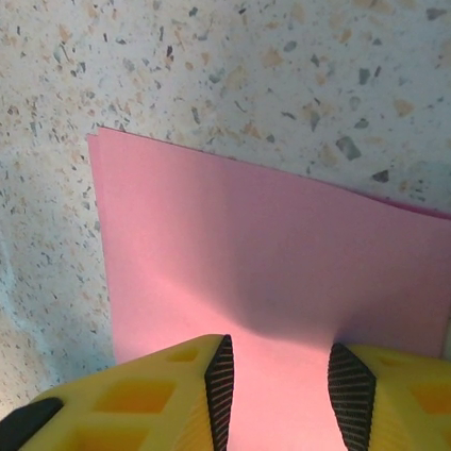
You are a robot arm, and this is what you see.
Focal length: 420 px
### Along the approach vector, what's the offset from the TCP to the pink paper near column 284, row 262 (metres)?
0.007

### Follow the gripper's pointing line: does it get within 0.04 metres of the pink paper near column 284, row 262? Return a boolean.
true

